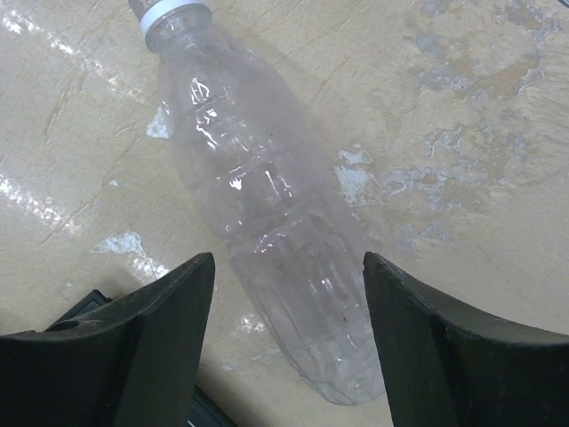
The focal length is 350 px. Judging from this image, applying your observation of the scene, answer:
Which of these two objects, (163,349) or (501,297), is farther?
(501,297)

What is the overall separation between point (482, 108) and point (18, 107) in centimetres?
25.8

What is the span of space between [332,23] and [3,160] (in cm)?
19.2

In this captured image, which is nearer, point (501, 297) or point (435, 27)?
point (435, 27)

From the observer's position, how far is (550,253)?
0.22m

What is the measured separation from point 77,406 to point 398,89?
201mm

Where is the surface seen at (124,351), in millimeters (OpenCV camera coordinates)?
(-34, 27, 70)

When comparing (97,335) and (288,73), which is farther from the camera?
(288,73)

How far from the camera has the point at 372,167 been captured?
204 mm

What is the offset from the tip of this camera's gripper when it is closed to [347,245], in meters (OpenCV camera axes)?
(0.033, -0.003, 0.051)

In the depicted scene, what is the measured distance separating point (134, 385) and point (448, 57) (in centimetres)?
21.8

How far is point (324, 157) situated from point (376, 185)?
0.04 meters

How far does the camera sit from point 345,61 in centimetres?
19.4

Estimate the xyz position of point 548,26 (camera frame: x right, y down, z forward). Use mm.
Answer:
(150, -112, 202)

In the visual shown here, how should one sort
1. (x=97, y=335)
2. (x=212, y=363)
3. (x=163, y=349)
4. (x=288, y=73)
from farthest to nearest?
(x=212, y=363) > (x=288, y=73) > (x=163, y=349) > (x=97, y=335)

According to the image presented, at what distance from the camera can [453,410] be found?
2.74 inches

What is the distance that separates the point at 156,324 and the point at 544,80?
24.5 cm

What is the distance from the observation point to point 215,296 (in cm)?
20.7

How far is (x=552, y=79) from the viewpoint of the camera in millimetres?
207

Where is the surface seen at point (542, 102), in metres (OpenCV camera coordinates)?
(0.151, -0.070, 0.208)

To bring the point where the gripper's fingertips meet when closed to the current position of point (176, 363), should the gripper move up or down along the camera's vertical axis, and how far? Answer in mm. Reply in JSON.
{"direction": "down", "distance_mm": 24}

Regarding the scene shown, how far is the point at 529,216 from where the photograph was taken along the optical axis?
219 mm

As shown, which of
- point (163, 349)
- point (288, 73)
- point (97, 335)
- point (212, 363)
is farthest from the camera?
point (212, 363)

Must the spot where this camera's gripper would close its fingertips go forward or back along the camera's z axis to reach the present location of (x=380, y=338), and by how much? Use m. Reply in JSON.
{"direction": "back", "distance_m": 0.025}

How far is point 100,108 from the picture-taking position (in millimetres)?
186

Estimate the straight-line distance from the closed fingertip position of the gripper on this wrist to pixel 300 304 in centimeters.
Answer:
4.8

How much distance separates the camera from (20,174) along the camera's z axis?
18.7cm
